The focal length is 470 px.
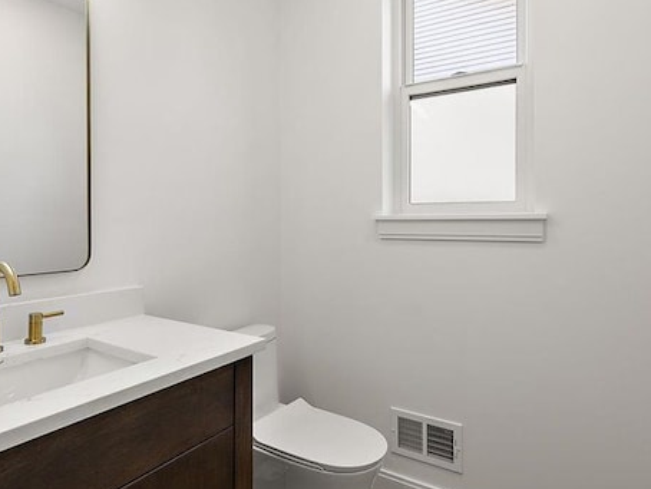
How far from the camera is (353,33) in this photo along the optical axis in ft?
6.68

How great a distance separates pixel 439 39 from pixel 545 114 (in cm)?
60

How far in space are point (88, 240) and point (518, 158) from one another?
5.15ft

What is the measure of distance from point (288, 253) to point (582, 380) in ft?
4.14

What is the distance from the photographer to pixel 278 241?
7.52ft

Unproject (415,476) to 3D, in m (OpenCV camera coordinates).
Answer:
(0.36, 0.94, 2.01)

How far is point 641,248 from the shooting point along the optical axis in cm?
159

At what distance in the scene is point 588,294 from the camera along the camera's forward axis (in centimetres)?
167

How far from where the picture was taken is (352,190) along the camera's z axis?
209 centimetres

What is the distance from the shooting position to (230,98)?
1952 millimetres

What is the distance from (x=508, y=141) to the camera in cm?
190

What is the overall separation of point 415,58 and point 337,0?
43 centimetres

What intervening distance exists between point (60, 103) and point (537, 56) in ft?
5.24

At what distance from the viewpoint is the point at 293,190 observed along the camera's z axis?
2250mm

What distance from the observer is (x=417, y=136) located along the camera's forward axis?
209 cm

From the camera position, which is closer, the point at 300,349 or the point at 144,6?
the point at 144,6

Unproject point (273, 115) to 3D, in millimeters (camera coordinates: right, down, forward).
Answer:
(-254, -620, 2225)

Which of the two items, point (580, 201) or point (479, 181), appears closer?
point (580, 201)

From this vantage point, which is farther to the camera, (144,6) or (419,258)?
(419,258)

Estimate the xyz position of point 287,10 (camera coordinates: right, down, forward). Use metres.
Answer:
(-0.19, -1.13, 2.22)

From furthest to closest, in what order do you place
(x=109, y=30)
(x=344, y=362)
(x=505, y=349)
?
1. (x=344, y=362)
2. (x=505, y=349)
3. (x=109, y=30)

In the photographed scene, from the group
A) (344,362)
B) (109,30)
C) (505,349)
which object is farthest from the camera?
(344,362)

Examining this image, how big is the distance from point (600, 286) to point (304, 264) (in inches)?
45.7
